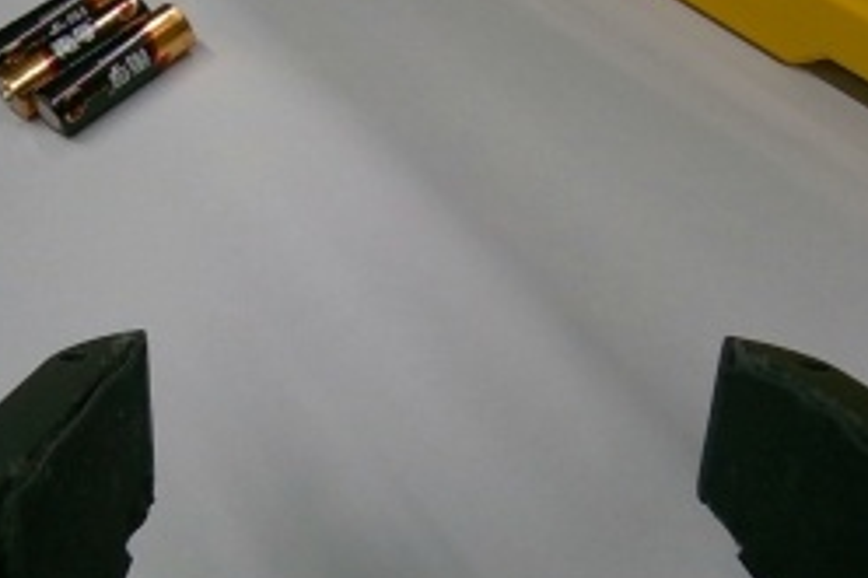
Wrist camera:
Which side of the yellow organizer at [813, 12] do I nudge, right or left, so it ends up farther from the middle of the image?
=> left
To put the black-and-copper battery at [127, 61] dead centre, is aiming the camera a bit more to the right the correct fix?
=> no
Which side of centre, right or left, is the only one the black-and-gold battery at [47, 61] is present in?
=> left
